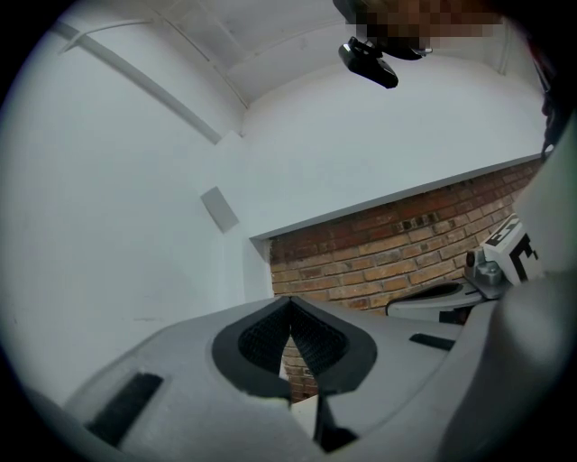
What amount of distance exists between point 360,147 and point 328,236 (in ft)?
1.53

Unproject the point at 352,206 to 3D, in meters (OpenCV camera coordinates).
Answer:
(0.262, -0.091, 0.513)

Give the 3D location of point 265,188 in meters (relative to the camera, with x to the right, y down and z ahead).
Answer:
(-0.125, -0.226, 0.733)

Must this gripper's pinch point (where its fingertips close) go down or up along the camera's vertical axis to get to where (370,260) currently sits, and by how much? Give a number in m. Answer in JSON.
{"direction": "down", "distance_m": 0.089}

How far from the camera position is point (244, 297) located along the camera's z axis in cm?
55.5

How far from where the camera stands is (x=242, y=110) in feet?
3.85

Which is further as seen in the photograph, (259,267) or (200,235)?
(259,267)

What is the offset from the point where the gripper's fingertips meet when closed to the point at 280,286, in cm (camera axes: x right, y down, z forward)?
(-4.7, 26.4, 60.0)

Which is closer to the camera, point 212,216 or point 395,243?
point 395,243

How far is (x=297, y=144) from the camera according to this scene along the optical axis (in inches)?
28.32

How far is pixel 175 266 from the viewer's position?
447 millimetres

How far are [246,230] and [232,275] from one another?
24.1cm

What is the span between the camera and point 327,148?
24.58 inches

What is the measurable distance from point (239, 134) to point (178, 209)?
910 mm

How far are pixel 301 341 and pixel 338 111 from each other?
1056mm

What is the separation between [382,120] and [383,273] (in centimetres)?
78.7

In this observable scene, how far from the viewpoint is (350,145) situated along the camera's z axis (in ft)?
1.88

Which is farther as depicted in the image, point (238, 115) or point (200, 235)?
point (238, 115)

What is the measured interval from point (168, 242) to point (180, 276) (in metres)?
0.15

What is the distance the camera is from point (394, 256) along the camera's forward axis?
0.50 metres

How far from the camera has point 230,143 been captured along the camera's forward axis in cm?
76.1

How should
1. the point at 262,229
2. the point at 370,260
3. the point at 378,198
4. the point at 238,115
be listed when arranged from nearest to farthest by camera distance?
the point at 378,198, the point at 370,260, the point at 262,229, the point at 238,115

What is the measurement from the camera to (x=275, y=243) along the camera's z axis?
2.624 ft

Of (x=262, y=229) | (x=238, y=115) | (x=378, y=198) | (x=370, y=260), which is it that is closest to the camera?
(x=378, y=198)

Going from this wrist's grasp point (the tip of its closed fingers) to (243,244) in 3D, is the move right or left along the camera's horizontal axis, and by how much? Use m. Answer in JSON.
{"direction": "left", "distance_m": 0.227}

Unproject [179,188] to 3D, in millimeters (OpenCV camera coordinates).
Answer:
(-523, -197, 542)

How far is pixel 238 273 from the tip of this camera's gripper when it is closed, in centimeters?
57.0
